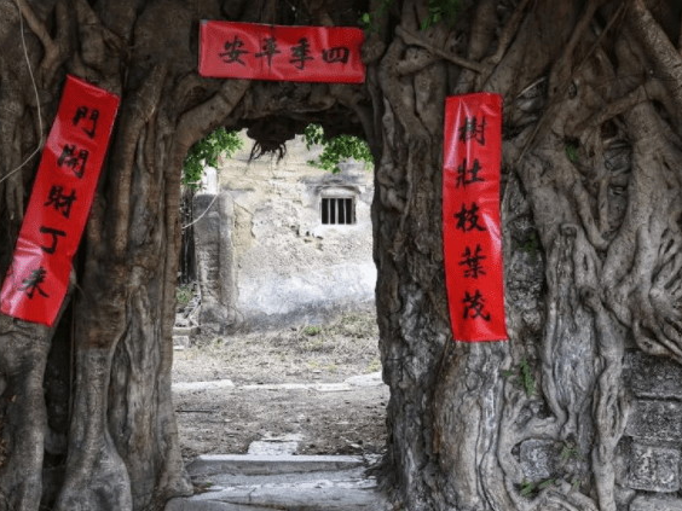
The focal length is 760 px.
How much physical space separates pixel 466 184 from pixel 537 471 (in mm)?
1705

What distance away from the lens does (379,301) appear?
15.8 ft

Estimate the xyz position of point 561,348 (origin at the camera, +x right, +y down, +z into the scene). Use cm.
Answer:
(127, 53, 443)

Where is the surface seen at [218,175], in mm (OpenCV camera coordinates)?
(-2202, -1430, 13475)

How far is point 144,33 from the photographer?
441 cm

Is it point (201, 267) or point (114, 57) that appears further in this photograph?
point (201, 267)

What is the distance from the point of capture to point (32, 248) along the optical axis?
13.3 feet

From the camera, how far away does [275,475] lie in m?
5.25

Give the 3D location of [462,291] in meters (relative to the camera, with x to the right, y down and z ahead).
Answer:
(0.69, 0.21, 4.36)

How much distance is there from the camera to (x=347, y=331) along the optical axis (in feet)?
41.6

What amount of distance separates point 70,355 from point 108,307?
1.39 ft

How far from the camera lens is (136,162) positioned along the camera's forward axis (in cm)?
432

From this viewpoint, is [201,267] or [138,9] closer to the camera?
[138,9]

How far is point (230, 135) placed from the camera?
7916mm

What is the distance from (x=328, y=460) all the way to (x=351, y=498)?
0.87 metres

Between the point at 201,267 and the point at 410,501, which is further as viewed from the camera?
the point at 201,267

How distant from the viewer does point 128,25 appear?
440 centimetres

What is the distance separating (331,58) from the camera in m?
4.60

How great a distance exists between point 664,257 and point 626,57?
1145mm

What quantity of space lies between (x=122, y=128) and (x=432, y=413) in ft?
8.01

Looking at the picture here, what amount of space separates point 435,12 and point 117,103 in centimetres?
189
